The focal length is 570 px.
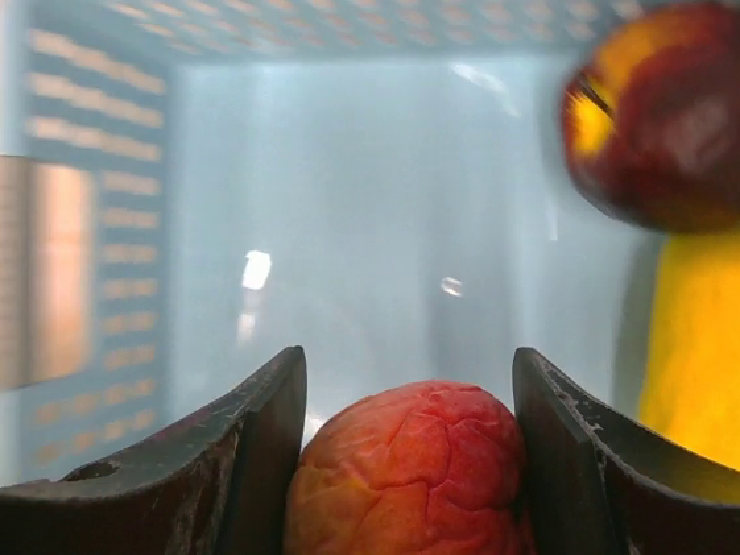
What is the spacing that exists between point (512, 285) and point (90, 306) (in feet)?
0.559

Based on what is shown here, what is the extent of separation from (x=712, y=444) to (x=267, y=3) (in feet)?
0.676

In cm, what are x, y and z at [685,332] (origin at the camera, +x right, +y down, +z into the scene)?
(10.1, 1.8, 17.3)

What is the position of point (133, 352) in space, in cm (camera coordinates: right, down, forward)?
(-10.3, 3.3, 26.1)

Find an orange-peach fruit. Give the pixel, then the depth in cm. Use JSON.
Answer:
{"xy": [410, 489], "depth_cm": 10.1}

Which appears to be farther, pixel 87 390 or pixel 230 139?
pixel 230 139

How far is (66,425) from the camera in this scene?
0.227 m

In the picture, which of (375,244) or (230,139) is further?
(230,139)

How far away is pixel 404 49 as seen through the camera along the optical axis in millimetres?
233

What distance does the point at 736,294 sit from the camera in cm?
16.7

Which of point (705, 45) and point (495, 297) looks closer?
point (705, 45)

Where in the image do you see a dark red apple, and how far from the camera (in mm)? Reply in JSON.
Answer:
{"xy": [693, 111], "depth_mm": 154}

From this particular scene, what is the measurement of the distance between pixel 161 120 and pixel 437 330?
155 mm

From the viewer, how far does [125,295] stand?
0.256m

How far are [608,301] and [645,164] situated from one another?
0.241ft

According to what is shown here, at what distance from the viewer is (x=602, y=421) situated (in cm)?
9.1

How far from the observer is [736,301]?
166mm

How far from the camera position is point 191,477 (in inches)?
2.67

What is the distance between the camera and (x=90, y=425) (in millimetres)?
238
